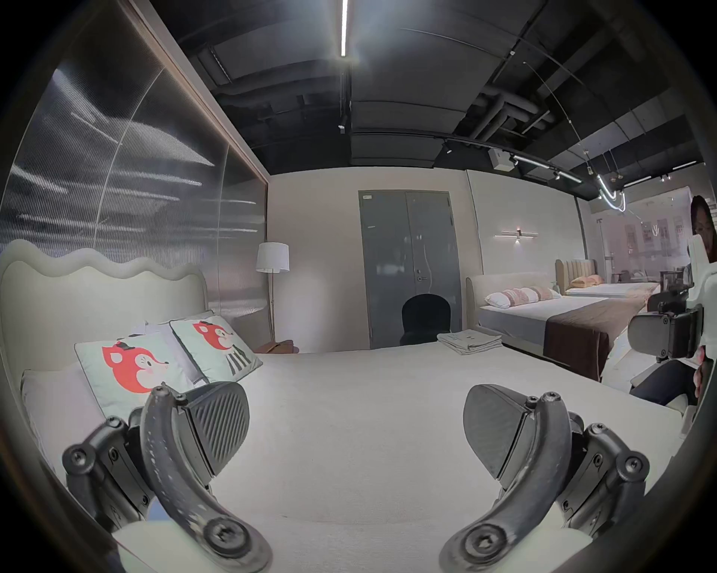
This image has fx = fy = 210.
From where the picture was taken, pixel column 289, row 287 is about 286.0 centimeters away.
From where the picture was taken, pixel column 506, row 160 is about 284.9 centimeters away.
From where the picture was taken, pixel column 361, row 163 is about 290.1 centimeters away.
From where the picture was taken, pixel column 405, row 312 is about 209.1 centimeters away.
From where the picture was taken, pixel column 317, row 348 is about 286.0 centimeters away.
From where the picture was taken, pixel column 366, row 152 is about 266.1 centimeters away.
